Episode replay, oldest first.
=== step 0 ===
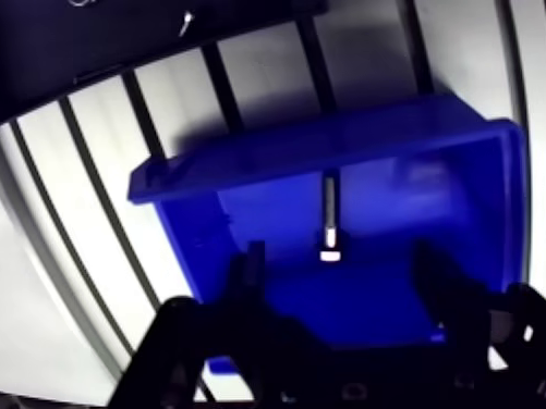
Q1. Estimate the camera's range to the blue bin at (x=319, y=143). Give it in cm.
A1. 16.2 cm

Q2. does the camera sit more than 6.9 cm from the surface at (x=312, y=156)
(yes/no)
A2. yes

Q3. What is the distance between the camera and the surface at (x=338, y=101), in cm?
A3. 20.4 cm

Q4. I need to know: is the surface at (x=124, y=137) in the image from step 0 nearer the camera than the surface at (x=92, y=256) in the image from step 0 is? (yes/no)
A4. yes

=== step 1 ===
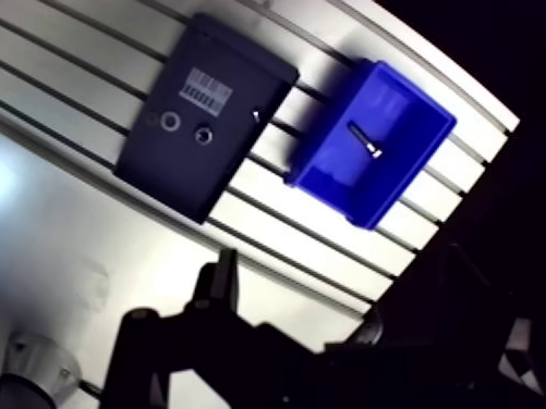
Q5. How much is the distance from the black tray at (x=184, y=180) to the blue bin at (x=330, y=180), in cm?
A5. 17.2 cm

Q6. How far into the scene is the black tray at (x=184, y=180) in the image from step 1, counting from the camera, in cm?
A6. 49.1 cm

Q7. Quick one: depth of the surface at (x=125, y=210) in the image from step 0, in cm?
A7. 25.5 cm

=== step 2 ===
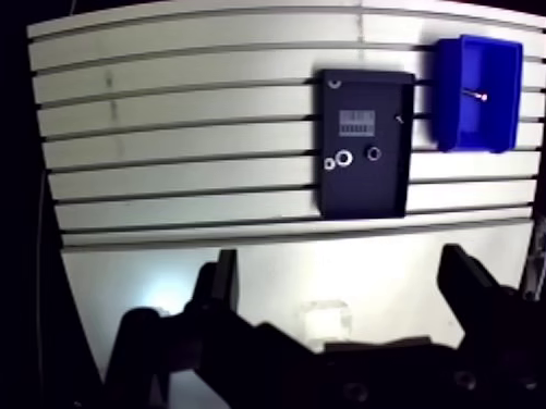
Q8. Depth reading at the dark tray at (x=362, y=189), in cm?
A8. 60.0 cm

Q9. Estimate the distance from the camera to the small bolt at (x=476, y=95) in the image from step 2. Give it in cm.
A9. 54.8 cm

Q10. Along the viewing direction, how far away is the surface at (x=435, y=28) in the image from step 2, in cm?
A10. 52.6 cm

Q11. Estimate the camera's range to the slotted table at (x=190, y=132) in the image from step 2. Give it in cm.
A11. 55.9 cm

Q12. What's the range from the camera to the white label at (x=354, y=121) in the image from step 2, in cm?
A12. 56.1 cm

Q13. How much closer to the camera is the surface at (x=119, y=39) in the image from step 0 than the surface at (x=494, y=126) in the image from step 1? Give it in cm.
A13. 26.2 cm

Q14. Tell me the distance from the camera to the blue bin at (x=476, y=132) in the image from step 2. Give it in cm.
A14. 58.0 cm

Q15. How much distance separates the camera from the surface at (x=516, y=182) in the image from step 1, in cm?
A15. 147.3 cm

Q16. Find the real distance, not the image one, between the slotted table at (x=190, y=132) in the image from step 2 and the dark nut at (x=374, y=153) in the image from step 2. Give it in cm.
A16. 25.7 cm

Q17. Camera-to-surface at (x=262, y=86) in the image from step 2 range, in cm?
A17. 54.4 cm

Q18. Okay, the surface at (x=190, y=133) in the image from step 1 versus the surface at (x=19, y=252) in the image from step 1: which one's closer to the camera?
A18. the surface at (x=190, y=133) in the image from step 1

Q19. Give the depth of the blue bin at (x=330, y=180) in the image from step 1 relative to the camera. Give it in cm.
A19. 48.6 cm

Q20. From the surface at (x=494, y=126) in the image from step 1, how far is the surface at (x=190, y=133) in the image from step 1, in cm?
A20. 36.9 cm

